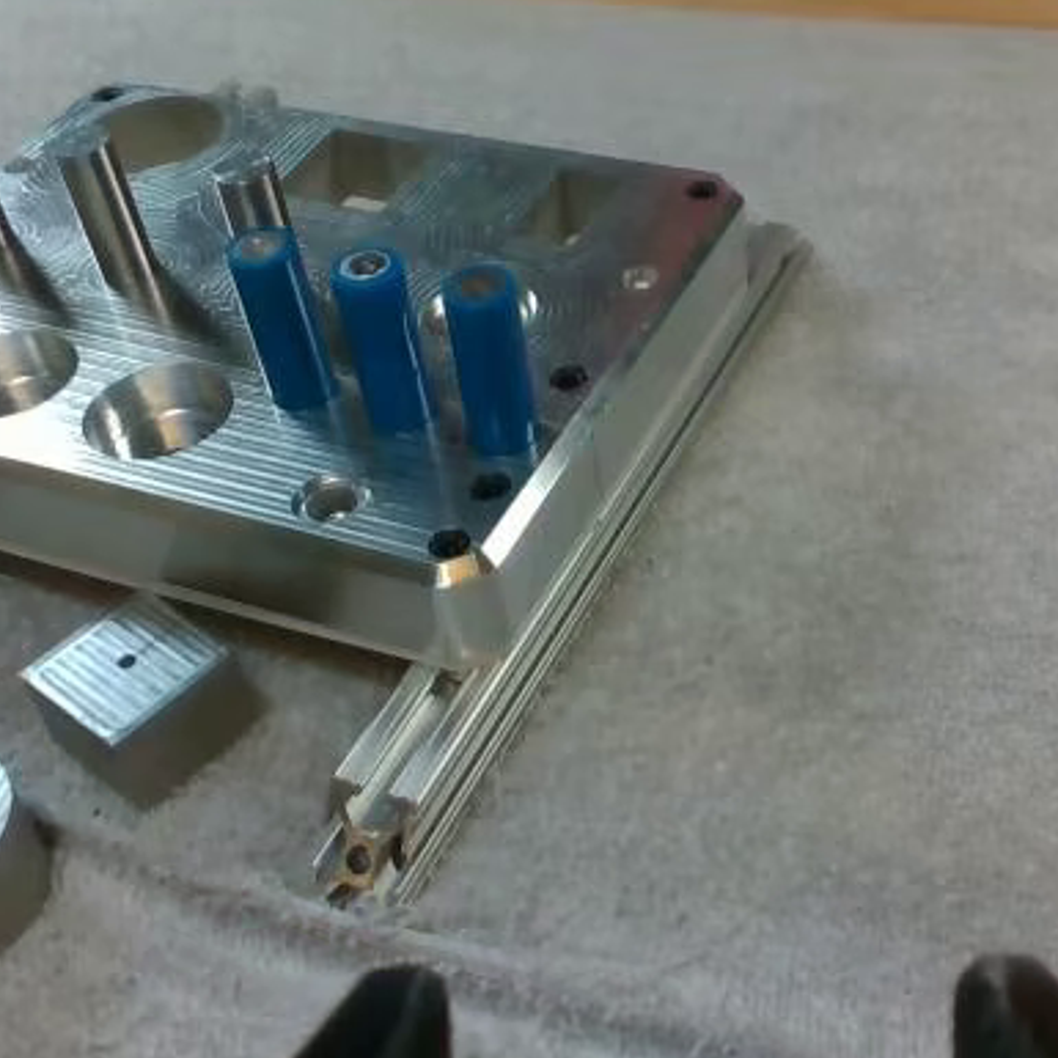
Prompt: Longest side of the blue cylinder near (267, 267) — how long in inches? Leave out the unit.
Response: 2.0

Prompt: the blue cylinder near (267, 267) how wide
(in inches) Leave out the unit.
Response: 0.7

Prompt: Camera distance of the blue cylinder near (267, 267) in inches? Leave out the unit.
Response: 16.3

